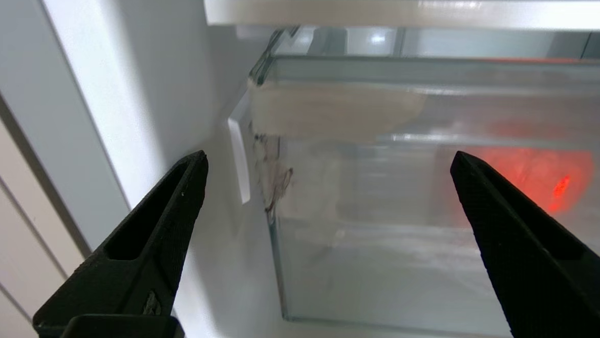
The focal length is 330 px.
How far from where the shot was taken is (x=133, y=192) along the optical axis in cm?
13.0

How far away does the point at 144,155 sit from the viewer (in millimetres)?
123

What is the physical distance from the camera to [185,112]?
0.12 m

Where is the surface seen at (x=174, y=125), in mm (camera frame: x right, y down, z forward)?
(-46, -16, 123)

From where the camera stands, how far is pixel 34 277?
0.673 feet

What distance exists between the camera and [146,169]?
0.12 meters

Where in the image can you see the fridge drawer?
[436,231]

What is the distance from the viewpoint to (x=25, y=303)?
0.746 ft

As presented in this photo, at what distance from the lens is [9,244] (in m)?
0.19

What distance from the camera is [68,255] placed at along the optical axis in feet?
0.63

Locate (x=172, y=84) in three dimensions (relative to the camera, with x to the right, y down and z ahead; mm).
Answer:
(-47, -31, 125)
